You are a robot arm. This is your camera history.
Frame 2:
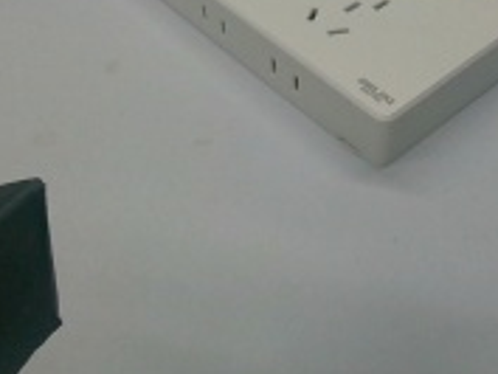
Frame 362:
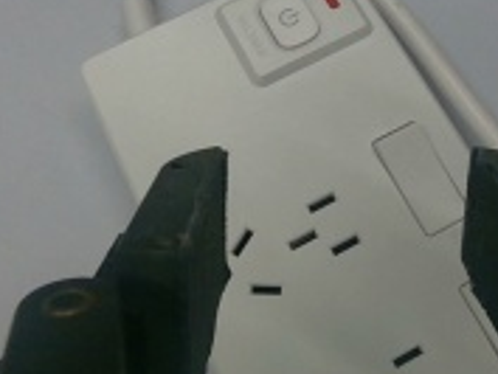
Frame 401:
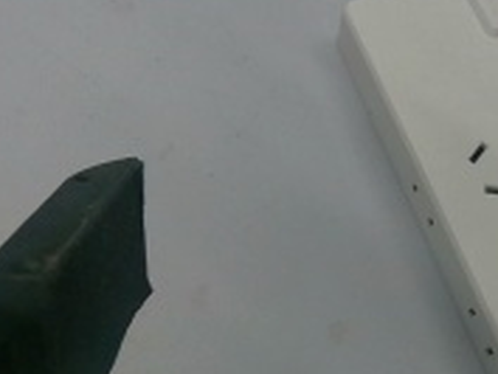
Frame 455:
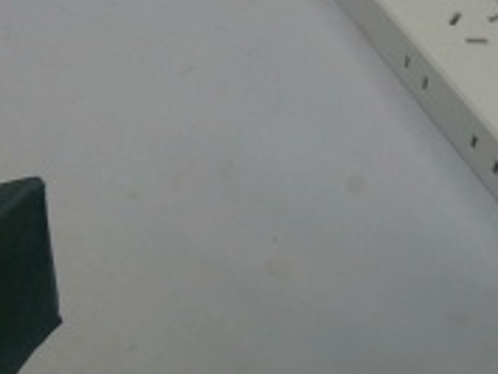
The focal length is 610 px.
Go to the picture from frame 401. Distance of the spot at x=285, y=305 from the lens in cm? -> Around 20.8 cm
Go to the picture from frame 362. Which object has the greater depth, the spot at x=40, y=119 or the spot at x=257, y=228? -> The spot at x=40, y=119
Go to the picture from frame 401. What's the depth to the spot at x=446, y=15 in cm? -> Around 20.8 cm
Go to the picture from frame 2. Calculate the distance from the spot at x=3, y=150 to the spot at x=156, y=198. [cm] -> Around 6.3 cm
